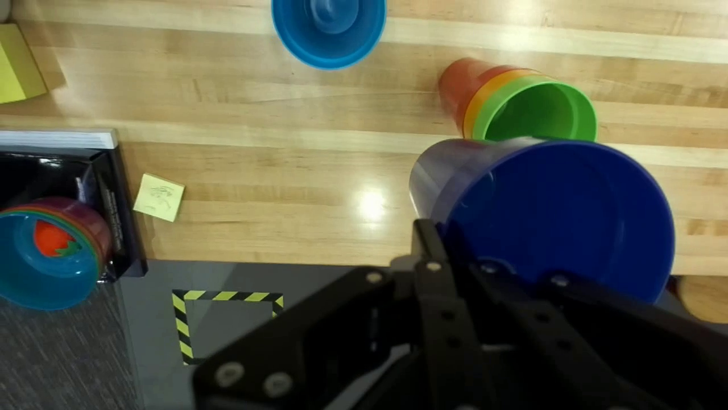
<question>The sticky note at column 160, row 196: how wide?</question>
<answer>52 mm</answer>
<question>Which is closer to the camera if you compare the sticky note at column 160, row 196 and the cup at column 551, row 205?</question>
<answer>The cup, it seems.</answer>
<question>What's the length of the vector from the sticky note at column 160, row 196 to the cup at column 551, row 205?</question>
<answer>Looks like 480 mm.</answer>
